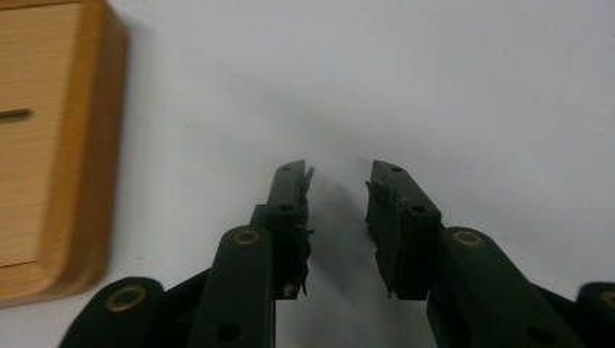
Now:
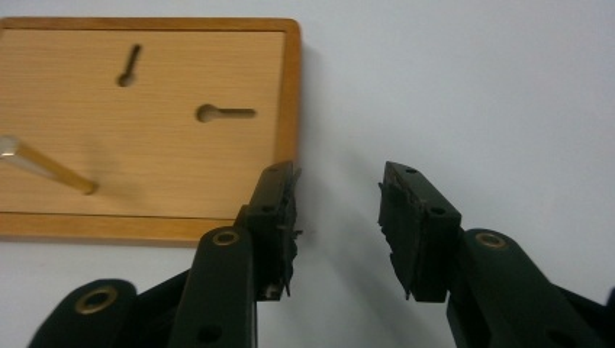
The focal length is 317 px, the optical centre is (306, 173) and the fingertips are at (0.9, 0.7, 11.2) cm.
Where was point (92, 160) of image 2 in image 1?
out of view
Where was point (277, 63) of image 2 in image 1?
[67, 43]
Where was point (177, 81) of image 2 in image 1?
out of view
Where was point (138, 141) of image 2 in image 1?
out of view
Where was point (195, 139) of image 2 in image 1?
out of view
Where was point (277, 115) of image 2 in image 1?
[62, 112]
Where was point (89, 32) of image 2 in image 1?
out of view
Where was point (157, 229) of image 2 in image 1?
out of view
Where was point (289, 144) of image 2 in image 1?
[74, 148]
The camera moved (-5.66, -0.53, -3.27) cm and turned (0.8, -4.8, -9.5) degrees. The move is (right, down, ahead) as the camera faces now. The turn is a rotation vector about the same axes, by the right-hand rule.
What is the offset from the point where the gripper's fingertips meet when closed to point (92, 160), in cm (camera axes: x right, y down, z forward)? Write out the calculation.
Match in image 1: out of view, so can't triangulate
Estimated depth ≈ 13.8 cm
Right of the camera = (x − centre x) × depth ÷ focal length = (92 − 306) × 13.8 ÷ 317 = -9.3 cm
Down from the camera = (y − centre y) × depth ÷ focal length = (160 − 173) × 13.8 ÷ 317 = -0.6 cm
Offset = (right, down, depth) − fingertips = (-9.3, -0.6, 13.8) − (0.9, 0.7, 11.2) = (-10.2, -1.3, 2.6) cm
Would closing now pinch that exact spot? no
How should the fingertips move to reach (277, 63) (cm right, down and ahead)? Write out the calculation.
Match in image 1: (67, 43)
Lens distortion: small
Corrected for the turn = (67, 43) rotated by (-0.8, 4.8, 9.5) degrees = (130, 22)
Parallax in x = 130 − 277 = -147 px
Pixels from centre = 130 − 306 = -176 px
Depth = (focal length × move right − pixels from centre × move ahead) ÷ parallax = (317 × (-5.66) − (-176) × (-3.27)) ÷ (-147) = (-1794.22 − 575.52) ÷ (-147) = -2369.74 ÷ (-147) = 16.1 cm
Right of the camera = (x − centre x) × depth ÷ focal length = (277 − 306) × 16.1 ÷ 317 = -1.5 cm
Down from the camera = (y − centre y) × depth ÷ focal length = (63 − 173) × 16.1 ÷ 317 = -5.6 cm
Offset = (right, down, depth) − fingertips = (-1.5, -5.6, 16.1) − (0.9, 0.7, 11.2) = (-2.4, -6.3, 4.9) cm
Would closing now pinch that exact spot? no
